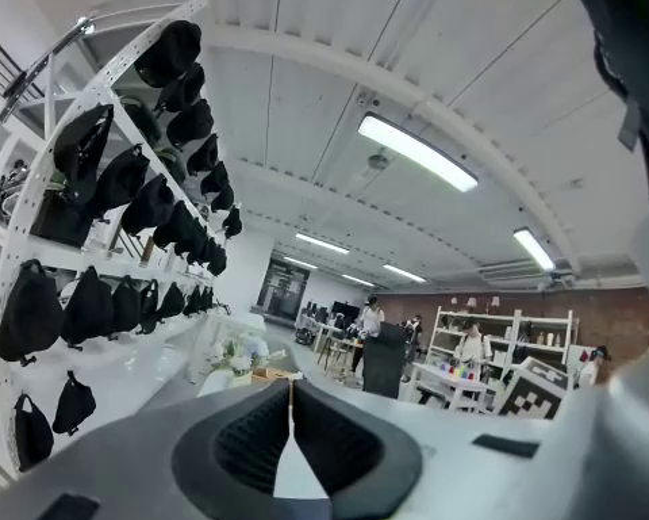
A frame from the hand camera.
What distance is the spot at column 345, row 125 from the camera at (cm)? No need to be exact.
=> I'd say 203cm.
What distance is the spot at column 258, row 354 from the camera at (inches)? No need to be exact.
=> Close to 21in.
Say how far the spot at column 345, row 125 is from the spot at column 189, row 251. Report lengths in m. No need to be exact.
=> Somewhere around 1.98m.
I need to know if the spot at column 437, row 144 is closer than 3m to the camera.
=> Yes
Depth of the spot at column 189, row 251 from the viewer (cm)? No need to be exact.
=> Maybe 108cm.
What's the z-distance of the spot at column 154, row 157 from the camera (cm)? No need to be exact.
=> I'd say 57cm.
